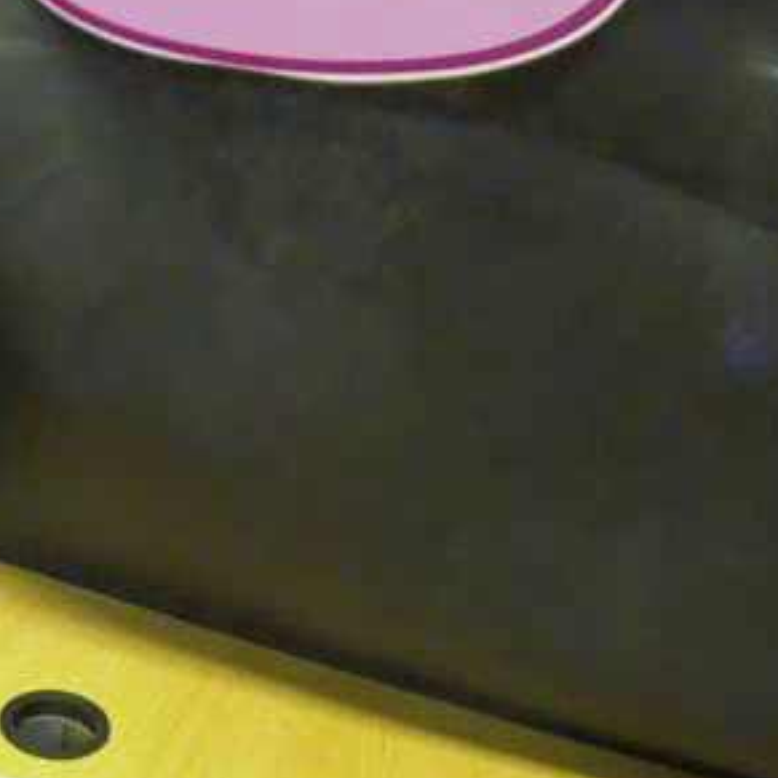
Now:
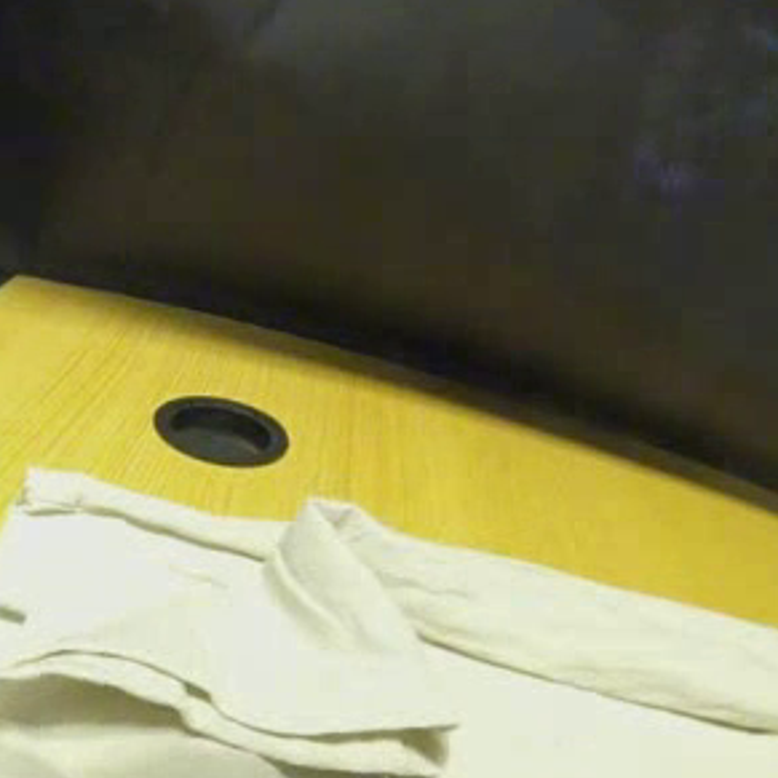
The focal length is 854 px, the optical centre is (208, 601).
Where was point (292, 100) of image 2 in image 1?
[135, 420]
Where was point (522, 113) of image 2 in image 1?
[330, 425]
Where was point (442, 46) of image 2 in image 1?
[252, 366]
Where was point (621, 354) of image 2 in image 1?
[458, 647]
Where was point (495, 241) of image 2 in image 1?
[321, 546]
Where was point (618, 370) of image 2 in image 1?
[458, 661]
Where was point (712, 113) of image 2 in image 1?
[521, 405]
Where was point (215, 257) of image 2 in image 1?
[92, 553]
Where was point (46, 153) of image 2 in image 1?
out of view
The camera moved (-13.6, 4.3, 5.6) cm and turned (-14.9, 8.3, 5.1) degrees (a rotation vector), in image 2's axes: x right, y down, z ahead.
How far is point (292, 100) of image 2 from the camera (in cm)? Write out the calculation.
In image 1: (135, 420)
Lens distortion: too large to triangulate
Depth by eye ≈ 29.1 cm
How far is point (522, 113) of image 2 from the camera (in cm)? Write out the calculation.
In image 1: (330, 425)
Lens distortion: too large to triangulate
Depth by eye ≈ 27.5 cm
